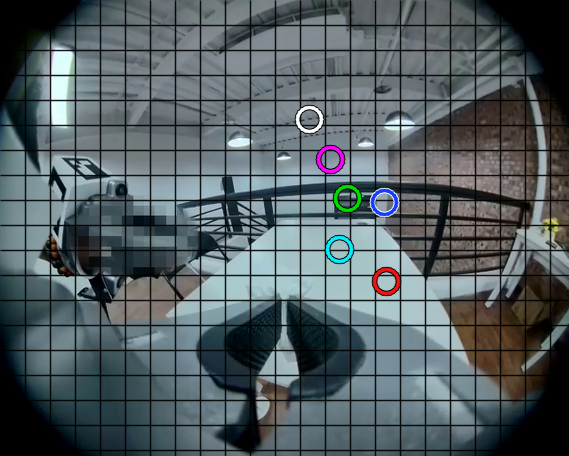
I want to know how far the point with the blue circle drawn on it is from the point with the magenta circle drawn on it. 10.1 ft.
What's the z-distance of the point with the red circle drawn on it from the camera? 0.9 ft.
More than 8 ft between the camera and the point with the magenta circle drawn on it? Yes.
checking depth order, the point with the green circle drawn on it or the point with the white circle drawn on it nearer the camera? The point with the white circle drawn on it.
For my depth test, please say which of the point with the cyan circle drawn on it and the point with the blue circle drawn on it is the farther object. The point with the blue circle drawn on it.
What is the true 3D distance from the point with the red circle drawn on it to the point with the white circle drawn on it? 15.2 ft.
